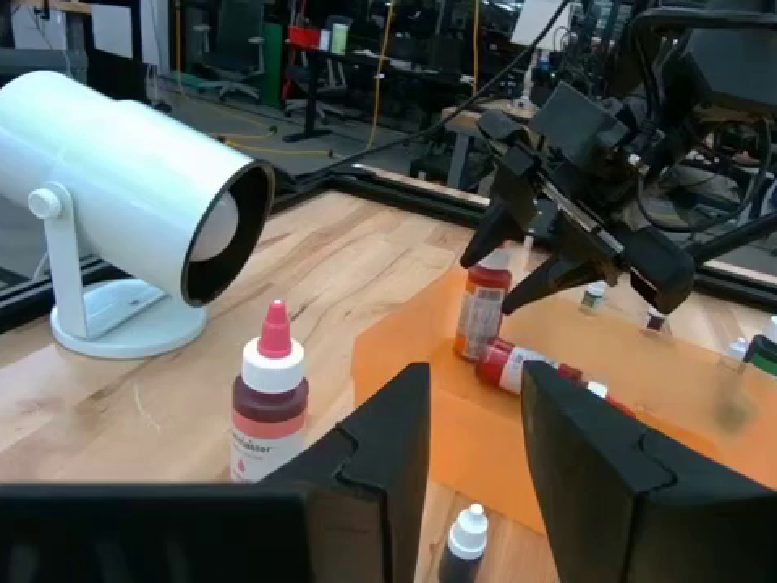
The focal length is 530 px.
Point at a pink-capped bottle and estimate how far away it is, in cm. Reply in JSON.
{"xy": [269, 410], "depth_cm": 23.5}
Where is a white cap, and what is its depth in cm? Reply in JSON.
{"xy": [467, 541], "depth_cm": 24.0}
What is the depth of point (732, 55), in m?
0.265
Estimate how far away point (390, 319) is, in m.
0.339
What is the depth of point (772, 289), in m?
0.727
